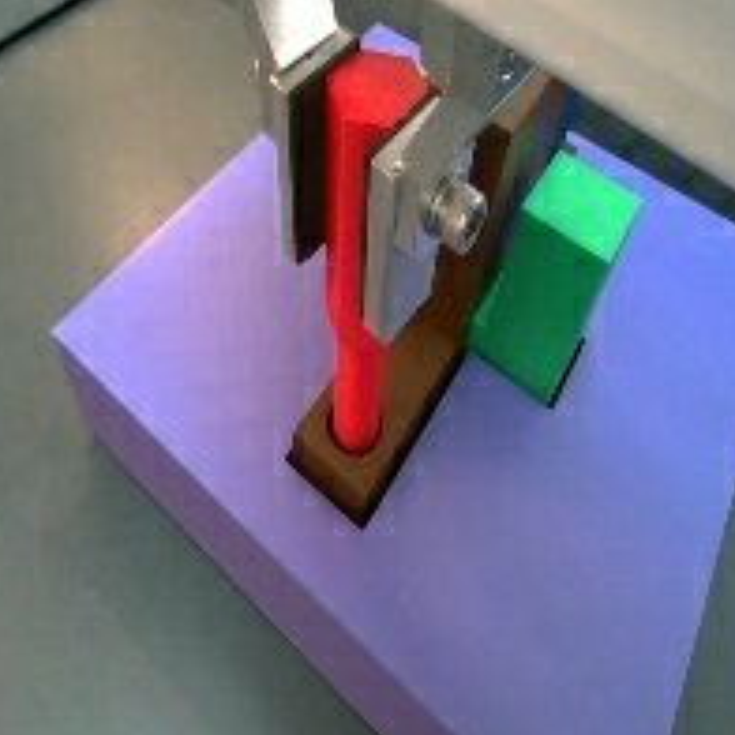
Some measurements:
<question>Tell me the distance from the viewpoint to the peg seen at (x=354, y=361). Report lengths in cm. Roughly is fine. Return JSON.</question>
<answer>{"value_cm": 18}</answer>
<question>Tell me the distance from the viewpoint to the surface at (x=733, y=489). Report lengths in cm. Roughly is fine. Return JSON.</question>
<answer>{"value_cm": 22}</answer>
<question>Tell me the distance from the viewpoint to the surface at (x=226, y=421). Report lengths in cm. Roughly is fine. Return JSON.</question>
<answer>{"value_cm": 21}</answer>
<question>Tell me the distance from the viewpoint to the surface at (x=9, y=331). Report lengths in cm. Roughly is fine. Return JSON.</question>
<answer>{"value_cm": 28}</answer>
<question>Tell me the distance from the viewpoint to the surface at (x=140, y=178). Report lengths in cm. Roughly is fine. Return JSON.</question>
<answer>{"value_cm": 34}</answer>
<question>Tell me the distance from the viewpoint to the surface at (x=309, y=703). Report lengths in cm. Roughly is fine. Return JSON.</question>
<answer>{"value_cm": 22}</answer>
